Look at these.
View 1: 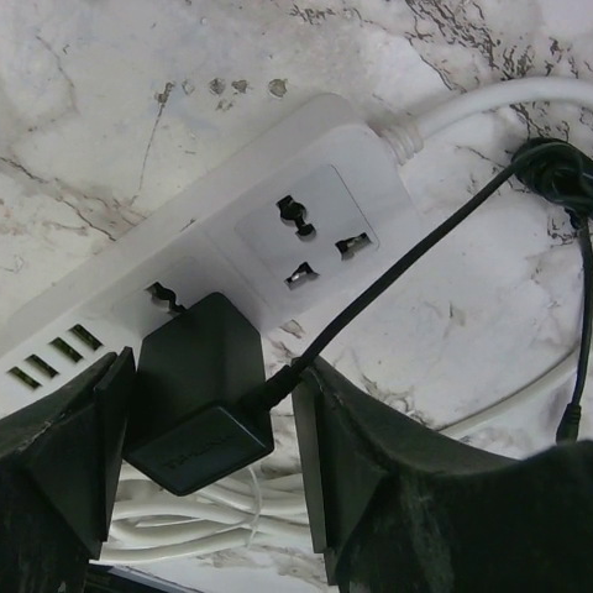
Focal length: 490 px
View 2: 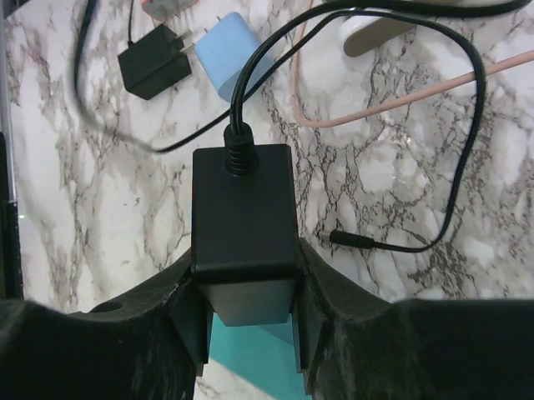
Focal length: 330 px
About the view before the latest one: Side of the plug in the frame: left.
